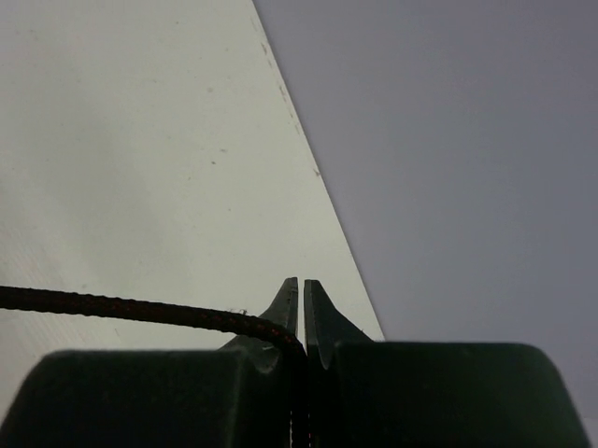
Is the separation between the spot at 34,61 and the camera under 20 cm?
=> no
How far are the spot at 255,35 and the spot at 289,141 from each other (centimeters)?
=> 18.6 cm
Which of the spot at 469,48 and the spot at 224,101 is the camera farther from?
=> the spot at 224,101
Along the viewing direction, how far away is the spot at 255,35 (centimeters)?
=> 62.4 cm
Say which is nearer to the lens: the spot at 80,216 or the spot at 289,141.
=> the spot at 80,216
